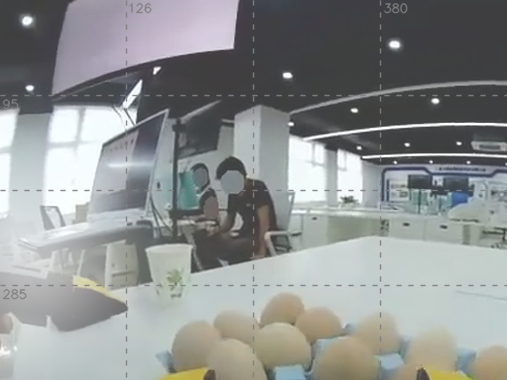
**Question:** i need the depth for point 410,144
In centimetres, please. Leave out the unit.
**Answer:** 531.0

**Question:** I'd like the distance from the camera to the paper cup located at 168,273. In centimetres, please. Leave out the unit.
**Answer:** 35.7

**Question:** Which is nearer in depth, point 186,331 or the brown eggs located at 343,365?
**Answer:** brown eggs located at 343,365

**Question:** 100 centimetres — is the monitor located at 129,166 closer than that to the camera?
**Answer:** Yes

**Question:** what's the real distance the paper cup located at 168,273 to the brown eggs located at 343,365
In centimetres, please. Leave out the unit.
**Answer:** 29.3

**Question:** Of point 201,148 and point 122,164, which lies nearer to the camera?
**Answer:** point 122,164

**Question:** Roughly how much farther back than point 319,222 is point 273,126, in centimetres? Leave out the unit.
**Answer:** 144.7

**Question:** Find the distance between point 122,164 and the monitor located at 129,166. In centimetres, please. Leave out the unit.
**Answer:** 5.3

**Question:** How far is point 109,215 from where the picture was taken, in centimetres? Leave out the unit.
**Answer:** 61.9

